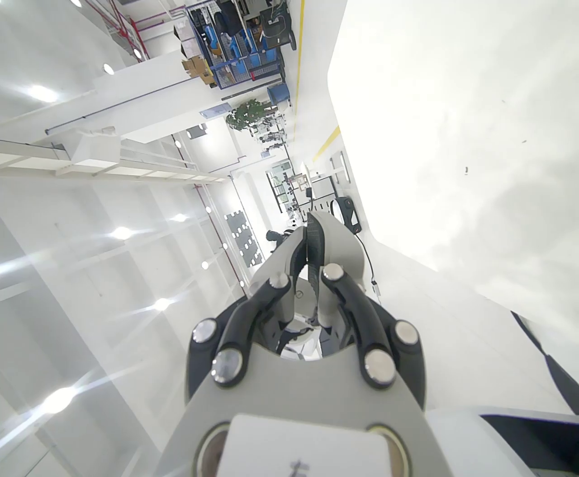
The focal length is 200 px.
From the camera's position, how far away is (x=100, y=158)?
3.819 metres

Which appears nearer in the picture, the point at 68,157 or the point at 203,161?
the point at 68,157

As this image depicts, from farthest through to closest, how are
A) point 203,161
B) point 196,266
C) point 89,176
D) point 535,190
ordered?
1. point 203,161
2. point 196,266
3. point 89,176
4. point 535,190

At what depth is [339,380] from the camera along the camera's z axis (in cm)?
5.6

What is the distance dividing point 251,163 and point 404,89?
741.8 centimetres

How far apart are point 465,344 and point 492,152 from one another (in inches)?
80.27

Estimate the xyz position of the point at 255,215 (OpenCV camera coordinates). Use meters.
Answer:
(-1.960, -0.303, 7.699)

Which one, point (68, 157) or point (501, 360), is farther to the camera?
point (68, 157)

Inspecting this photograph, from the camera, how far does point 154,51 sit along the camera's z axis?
516.9cm

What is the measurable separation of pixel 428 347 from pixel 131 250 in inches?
231.73

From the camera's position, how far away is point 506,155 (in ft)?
0.729

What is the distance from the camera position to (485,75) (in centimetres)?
21.5

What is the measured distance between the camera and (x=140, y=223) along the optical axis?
16.399 ft

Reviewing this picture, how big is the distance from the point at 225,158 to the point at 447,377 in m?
7.663

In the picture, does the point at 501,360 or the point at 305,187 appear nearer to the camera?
the point at 501,360

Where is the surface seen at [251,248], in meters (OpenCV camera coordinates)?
(-2.169, 0.986, 7.949)

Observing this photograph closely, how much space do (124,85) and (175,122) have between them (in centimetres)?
98.9

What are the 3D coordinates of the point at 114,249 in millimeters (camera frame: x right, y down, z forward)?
(-4047, 555, 4241)

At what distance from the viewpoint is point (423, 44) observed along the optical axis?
0.901 ft

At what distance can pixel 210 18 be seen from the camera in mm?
3528

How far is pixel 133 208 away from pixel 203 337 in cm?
651.1

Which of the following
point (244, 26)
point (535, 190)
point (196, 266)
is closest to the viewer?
point (535, 190)

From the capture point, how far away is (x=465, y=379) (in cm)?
180.4
